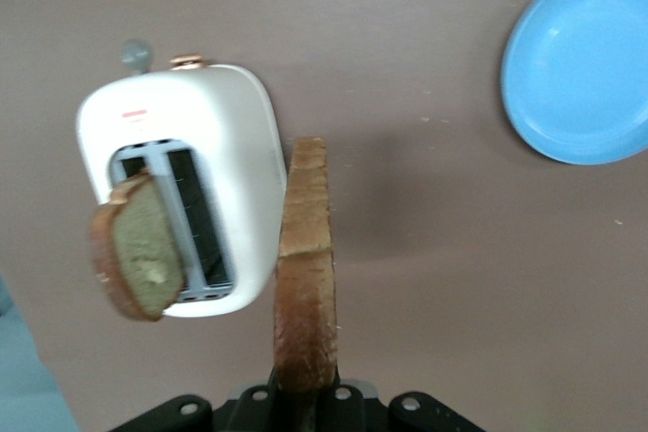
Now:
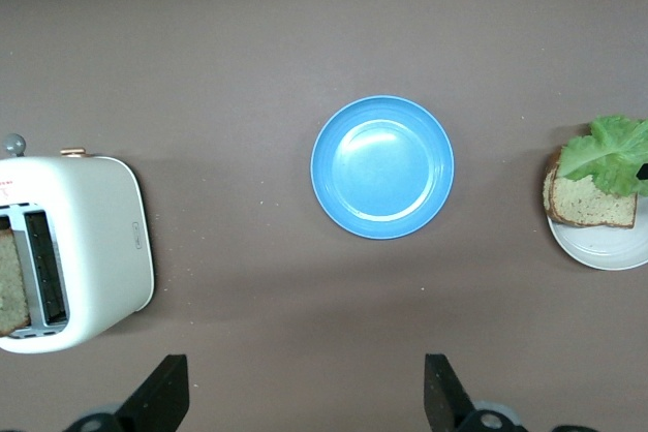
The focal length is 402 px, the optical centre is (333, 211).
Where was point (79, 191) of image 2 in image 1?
[229, 119]
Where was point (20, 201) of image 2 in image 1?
[159, 137]
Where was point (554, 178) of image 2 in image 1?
out of view
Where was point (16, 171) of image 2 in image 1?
[147, 95]
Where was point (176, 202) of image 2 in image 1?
[314, 121]
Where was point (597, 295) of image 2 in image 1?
out of view
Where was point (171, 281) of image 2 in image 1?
hidden
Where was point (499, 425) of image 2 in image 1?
on the gripper
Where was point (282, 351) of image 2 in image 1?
[439, 293]
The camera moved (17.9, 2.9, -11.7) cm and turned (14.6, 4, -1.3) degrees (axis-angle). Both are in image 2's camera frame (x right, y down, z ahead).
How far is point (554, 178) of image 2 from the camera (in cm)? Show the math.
Same point in image 1: out of view, so can't triangulate
Depth ≈ 53.6 cm
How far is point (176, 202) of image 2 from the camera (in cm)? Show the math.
Same point in image 1: (314, 121)
Lens distortion: small
Without the rotation = (314, 121) rotated by (-14.6, -4, 1.3) degrees = (287, 224)
Shift in x = 287 − 176 = 111 px
Pixels from centre = 287 − 333 = -46 px
Depth = (focal length × move right − pixels from centre × move ahead) / shift = (402 × 17.9 − (-46) × (-11.7)) / 111 = (7195.8 − 538.2) / 111 = 6657.6 / 111 = 60.0 cm
